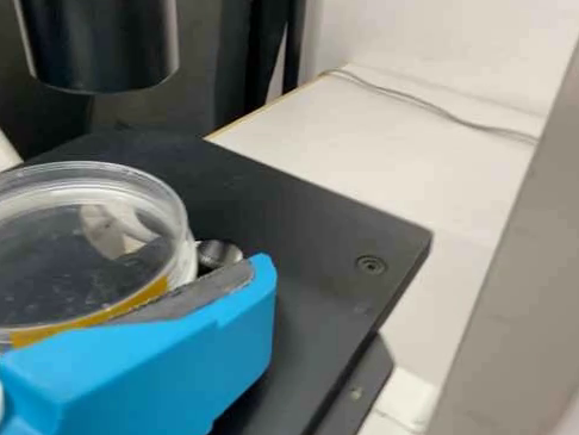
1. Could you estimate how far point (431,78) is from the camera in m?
About 0.872 meters
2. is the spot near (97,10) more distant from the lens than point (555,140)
Yes
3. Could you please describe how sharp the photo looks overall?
The photo is somewhat soft and blurry, with little fine detail.
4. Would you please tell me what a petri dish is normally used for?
Growing cell or microbe cultures
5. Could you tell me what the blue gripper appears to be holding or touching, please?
A clear round dish
